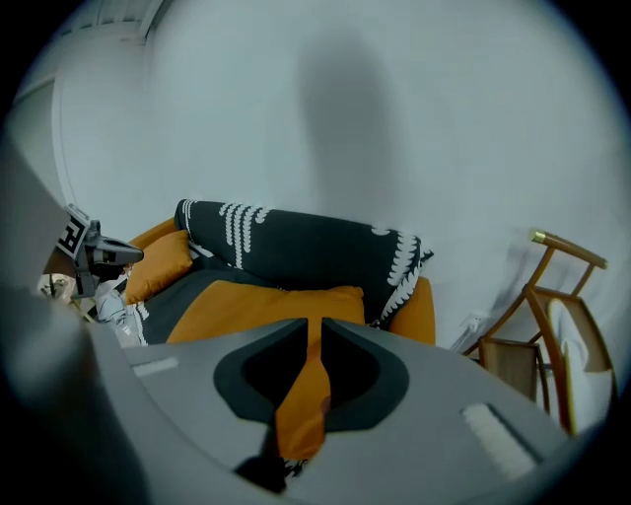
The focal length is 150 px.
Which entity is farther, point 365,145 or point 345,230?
point 345,230

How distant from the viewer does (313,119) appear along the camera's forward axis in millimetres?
304

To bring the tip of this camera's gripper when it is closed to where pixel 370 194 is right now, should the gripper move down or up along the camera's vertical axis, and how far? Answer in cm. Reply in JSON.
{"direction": "up", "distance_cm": 18.2}

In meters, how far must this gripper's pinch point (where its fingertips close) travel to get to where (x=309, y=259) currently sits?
0.330

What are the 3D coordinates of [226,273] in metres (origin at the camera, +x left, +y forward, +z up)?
(0.394, 0.596, -0.117)

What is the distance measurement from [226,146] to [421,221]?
2.337 ft

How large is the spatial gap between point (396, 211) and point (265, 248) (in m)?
0.421

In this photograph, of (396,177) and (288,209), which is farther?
(288,209)

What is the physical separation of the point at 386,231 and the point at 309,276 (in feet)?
0.839

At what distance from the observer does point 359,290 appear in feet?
1.235

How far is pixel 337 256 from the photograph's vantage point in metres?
0.393

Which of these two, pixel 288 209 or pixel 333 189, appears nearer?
pixel 333 189

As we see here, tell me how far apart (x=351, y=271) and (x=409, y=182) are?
257 mm

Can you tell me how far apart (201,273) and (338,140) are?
756 mm

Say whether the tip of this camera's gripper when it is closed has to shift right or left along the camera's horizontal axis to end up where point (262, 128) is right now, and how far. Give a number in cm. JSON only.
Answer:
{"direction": "left", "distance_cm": 15.5}

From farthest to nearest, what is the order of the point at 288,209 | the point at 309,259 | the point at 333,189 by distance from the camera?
the point at 288,209
the point at 309,259
the point at 333,189

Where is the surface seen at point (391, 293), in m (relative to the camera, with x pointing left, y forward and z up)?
(-0.193, 0.345, -0.117)

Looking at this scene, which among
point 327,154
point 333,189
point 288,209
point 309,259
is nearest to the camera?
point 327,154

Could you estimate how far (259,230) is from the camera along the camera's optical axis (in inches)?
19.79

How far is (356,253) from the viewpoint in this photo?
0.369 metres

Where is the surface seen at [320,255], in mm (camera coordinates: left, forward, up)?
(-15, 415, -24)

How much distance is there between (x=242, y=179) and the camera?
1.704ft

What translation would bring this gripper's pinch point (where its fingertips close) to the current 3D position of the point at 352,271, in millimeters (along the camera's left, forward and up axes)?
(-103, 275, -11)

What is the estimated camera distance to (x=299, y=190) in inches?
17.02

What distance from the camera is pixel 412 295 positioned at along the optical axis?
0.319 m

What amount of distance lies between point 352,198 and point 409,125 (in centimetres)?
21.4

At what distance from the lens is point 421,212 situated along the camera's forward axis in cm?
30.4
